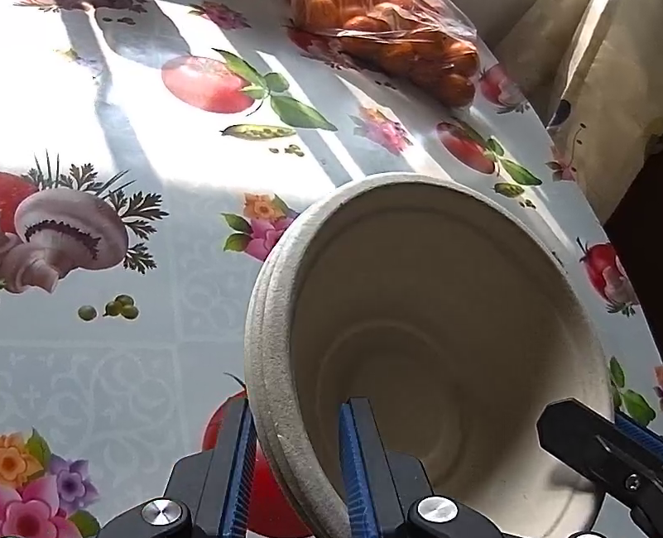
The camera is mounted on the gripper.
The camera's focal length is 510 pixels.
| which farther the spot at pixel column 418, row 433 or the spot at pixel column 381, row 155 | The spot at pixel column 381, row 155 |
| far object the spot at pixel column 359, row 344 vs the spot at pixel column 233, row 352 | The spot at pixel column 233, row 352 |
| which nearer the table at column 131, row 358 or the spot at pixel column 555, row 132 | The table at column 131, row 358 |
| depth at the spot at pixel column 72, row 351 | 18 cm |
